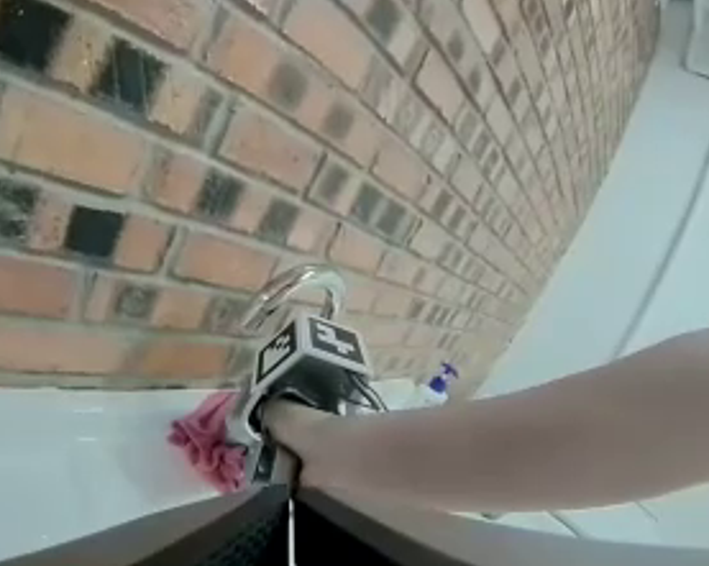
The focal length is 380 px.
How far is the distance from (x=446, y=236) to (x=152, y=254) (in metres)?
0.52

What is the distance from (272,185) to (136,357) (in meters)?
0.23

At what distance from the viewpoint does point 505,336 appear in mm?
1457

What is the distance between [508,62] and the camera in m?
0.56

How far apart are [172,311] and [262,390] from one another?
0.436 feet

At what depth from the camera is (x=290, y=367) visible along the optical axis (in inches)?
11.69

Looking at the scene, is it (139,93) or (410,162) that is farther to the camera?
(410,162)

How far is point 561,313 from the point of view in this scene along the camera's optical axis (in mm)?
1485

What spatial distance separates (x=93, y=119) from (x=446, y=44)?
41.5 centimetres

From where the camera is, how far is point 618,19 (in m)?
0.86

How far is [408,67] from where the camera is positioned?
418 mm

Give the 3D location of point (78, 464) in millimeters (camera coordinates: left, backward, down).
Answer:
(253, -283, 172)

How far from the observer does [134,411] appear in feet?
1.17

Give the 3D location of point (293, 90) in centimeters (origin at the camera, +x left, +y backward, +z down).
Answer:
(5.3, -33.2, -17.8)

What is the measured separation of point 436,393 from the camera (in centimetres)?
72.9

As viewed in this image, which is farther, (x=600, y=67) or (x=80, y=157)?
(x=600, y=67)

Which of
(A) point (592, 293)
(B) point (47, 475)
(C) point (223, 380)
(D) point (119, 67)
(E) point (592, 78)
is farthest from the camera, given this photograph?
(A) point (592, 293)

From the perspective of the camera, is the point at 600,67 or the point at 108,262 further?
the point at 600,67

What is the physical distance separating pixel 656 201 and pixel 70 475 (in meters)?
1.88

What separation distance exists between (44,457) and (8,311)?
139 mm

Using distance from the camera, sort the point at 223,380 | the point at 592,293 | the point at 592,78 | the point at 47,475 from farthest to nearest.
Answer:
the point at 592,293 → the point at 592,78 → the point at 223,380 → the point at 47,475

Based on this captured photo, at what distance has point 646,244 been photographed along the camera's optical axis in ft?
4.43

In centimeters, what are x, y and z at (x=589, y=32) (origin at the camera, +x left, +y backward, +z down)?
(-55.3, -74.4, -56.9)
